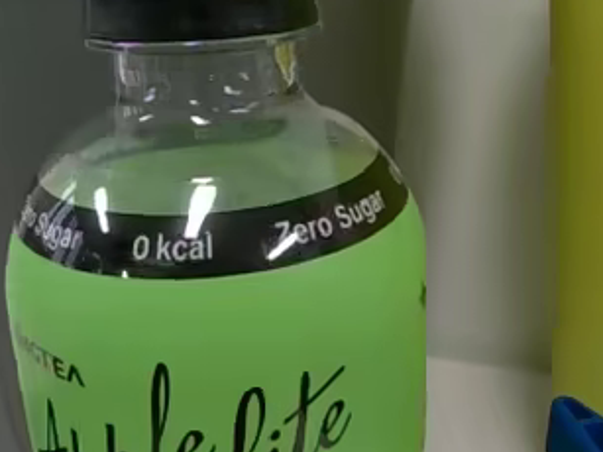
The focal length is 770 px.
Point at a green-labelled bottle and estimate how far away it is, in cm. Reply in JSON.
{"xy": [219, 327], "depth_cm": 8.9}
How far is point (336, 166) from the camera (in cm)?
10.0
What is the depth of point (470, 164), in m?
0.323
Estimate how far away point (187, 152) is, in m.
0.097
